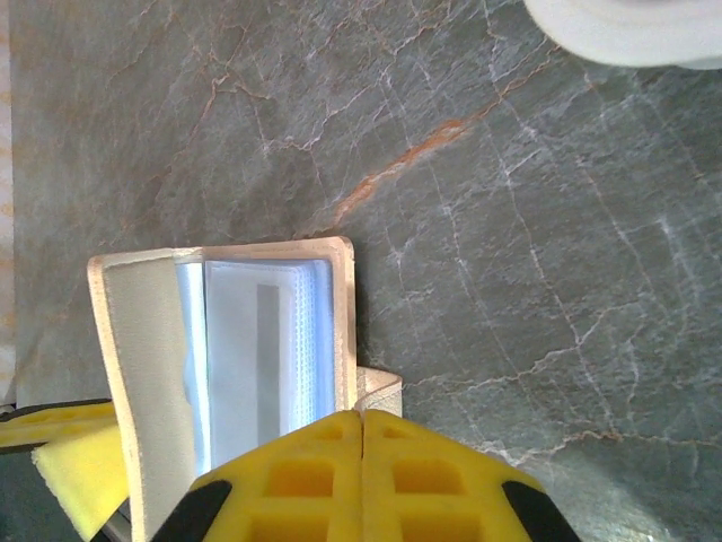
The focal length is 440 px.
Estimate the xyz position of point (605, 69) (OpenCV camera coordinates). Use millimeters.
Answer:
(52, -43, 94)

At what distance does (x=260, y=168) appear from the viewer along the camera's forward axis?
0.585 feet

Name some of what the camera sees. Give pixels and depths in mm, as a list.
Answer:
- pale card (265, 361): 136 mm

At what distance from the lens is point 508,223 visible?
0.109 metres

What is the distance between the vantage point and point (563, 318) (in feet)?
0.330

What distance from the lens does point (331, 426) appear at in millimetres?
82

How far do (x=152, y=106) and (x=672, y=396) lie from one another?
0.266 metres

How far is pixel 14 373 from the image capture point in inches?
21.72

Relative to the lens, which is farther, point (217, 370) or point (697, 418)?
point (217, 370)

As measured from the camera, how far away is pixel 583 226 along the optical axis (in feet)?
0.320

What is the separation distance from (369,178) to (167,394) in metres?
0.094

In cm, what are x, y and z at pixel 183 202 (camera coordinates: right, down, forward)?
(-9.2, -3.3, 22.2)

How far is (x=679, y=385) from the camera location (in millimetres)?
86

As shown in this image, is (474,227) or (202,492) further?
(474,227)

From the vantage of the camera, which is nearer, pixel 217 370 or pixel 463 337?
pixel 463 337

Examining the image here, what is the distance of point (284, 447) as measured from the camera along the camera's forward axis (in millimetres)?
74

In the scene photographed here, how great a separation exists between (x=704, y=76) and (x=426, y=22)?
2.78 inches

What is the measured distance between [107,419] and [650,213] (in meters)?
0.182
